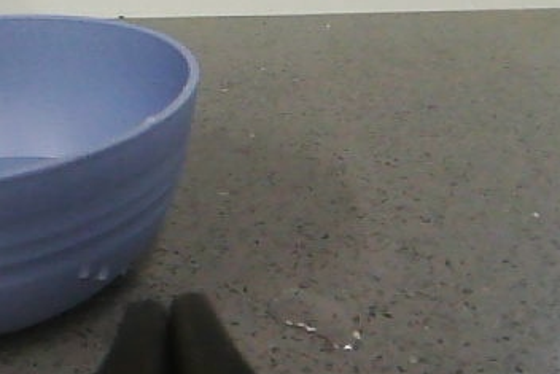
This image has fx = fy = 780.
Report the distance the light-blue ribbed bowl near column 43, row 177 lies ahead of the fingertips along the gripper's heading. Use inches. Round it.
3
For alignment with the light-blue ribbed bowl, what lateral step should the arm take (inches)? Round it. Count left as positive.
1
